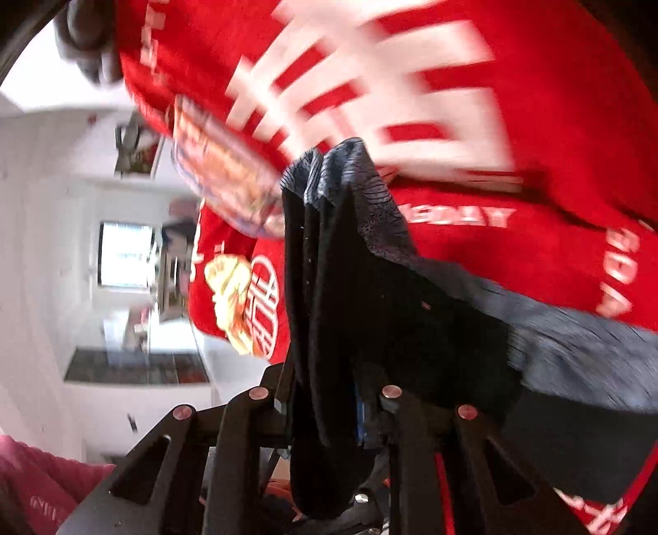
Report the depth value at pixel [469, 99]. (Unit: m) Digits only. 0.129
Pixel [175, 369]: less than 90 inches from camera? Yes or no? no
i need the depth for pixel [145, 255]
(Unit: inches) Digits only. 135.6
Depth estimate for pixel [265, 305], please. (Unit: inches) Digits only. 25.3
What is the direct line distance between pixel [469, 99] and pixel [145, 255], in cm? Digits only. 452.7
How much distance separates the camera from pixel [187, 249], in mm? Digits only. 3296
